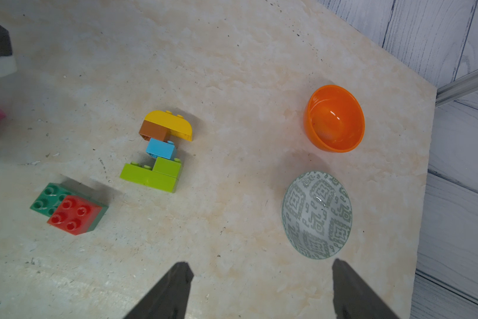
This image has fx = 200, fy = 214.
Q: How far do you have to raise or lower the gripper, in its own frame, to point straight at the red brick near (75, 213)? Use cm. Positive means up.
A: -6.8
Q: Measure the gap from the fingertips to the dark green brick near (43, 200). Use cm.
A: 28.7
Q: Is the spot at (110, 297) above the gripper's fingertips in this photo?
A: no
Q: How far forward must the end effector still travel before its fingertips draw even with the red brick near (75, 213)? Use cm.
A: 10.7
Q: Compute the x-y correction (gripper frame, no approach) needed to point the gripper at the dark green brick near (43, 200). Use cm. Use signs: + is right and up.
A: (-25.5, -5.9)
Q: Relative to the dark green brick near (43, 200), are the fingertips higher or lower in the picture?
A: lower
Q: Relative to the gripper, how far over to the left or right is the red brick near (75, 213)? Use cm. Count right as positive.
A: -21.2
